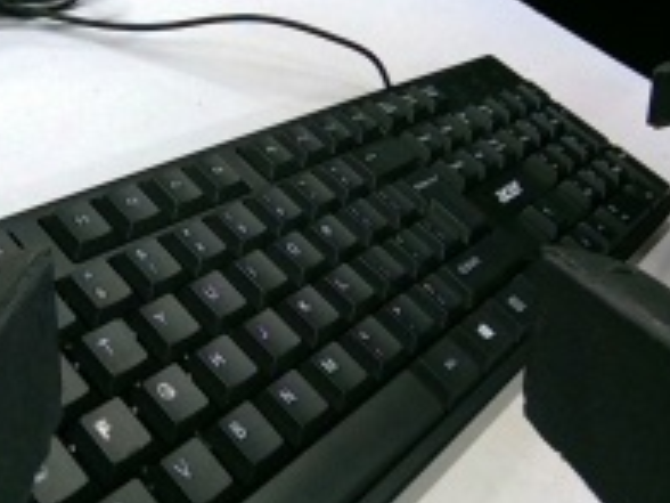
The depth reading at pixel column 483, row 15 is 20.5 inches.
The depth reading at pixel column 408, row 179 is 11.7 inches.
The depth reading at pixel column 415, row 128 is 13.2 inches.
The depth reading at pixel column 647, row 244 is 14.9 inches.
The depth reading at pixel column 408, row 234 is 10.7 inches.
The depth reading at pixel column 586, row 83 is 19.7 inches.
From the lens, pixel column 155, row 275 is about 8.1 inches away.
